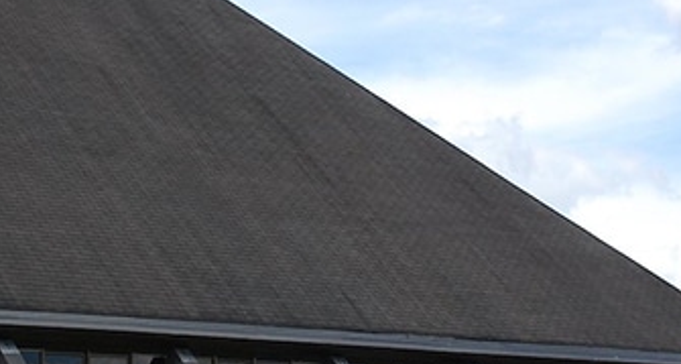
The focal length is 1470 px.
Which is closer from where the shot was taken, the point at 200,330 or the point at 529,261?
the point at 200,330

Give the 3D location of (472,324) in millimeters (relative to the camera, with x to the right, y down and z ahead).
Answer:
(2722, 2954, 30781)

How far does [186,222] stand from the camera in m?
28.7

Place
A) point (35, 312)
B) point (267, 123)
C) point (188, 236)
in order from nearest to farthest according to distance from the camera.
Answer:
point (35, 312), point (188, 236), point (267, 123)

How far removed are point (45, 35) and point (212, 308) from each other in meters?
8.89

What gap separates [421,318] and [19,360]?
936 cm

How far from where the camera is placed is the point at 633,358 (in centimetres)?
3295

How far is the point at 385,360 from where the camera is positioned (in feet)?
96.7

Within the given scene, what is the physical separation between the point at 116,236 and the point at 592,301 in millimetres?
13144

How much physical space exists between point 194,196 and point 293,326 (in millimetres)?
4104

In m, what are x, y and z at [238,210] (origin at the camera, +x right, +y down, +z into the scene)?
(-2.10, 0.59, 30.25)

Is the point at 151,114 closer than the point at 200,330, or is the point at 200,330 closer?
the point at 200,330

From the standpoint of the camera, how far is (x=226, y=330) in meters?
26.0

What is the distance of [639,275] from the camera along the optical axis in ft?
128

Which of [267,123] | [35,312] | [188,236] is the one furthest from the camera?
[267,123]

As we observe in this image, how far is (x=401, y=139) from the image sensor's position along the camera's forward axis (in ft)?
127

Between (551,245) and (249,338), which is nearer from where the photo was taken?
(249,338)

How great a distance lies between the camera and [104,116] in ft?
100

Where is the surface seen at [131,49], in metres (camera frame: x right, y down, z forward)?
(-4.87, -3.09, 33.94)

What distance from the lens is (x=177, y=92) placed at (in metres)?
33.5

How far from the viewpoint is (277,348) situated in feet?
90.0

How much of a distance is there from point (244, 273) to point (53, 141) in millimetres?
4642

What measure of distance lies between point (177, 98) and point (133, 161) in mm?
3886
